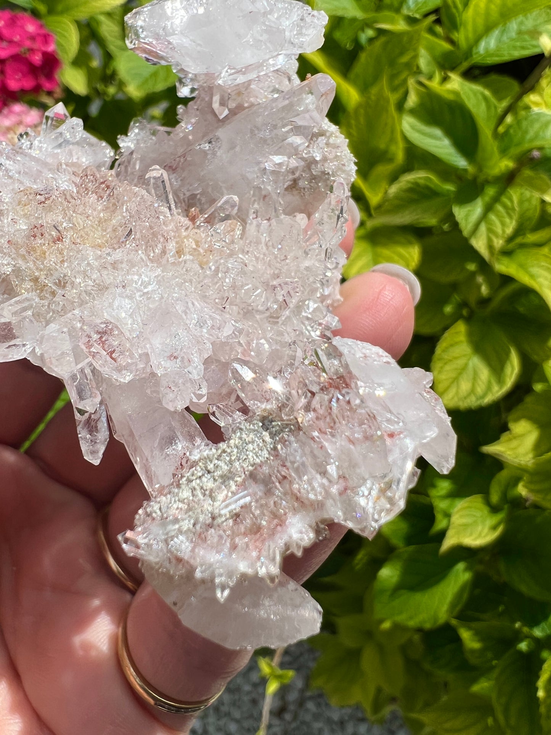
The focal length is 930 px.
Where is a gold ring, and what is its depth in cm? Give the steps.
Location: (150, 689)
Opposite edges: (118, 655), (197, 714)
Size in pixels = √((197 − 118)² + (714 − 655)²) = 99 px
Physical size ≈ 1.9 cm
Distance = focal length × physical size / size in pixels = 930 × 1.9 / 99 = 17.8 cm
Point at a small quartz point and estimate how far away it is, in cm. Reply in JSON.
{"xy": [92, 432], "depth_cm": 17.2}
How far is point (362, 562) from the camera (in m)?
0.246
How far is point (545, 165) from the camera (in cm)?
19.7
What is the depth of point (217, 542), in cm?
15.9
